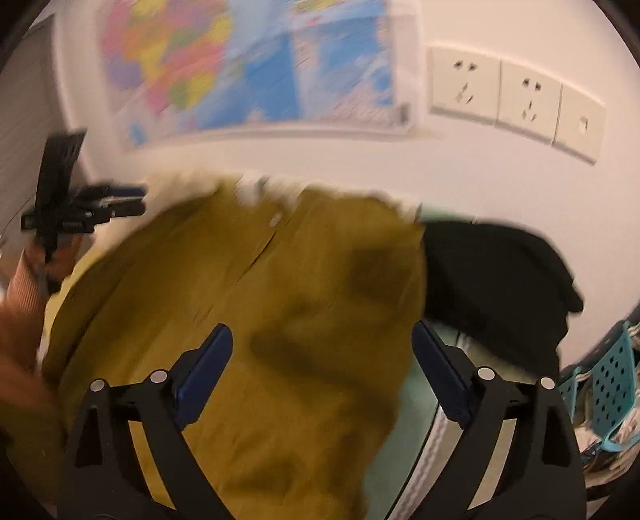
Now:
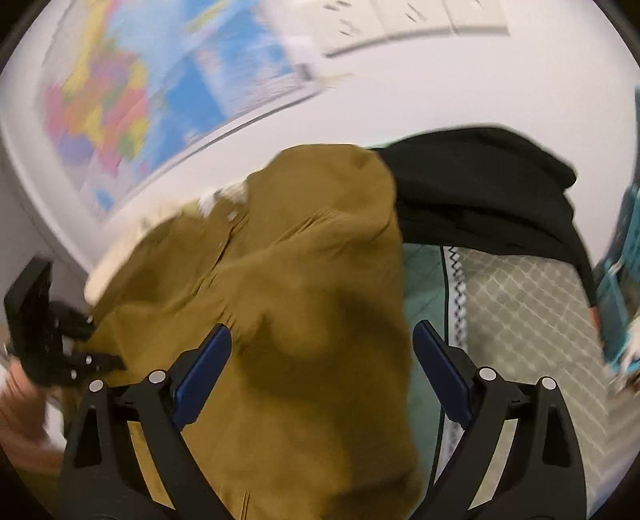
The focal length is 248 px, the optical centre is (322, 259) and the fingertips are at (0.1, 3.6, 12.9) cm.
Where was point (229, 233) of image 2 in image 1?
[269, 240]
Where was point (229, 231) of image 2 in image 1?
[270, 237]
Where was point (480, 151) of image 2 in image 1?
[516, 260]
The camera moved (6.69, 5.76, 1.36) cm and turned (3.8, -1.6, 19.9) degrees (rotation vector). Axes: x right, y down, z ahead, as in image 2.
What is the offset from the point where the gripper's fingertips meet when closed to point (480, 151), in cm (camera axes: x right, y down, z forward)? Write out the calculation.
Match in image 1: (516, 260)
Lens distortion: too large to triangulate
Depth ≈ 20.4 cm
Right of the camera ≈ 16.7 cm
Down from the camera ≈ -11.4 cm
Offset = (right, down, depth) - fingertips = (16.7, -11.4, 20.4) - (0.1, 3.6, 12.9) = (16.6, -15.0, 7.5) cm
Is that point where the fingertips would close? no
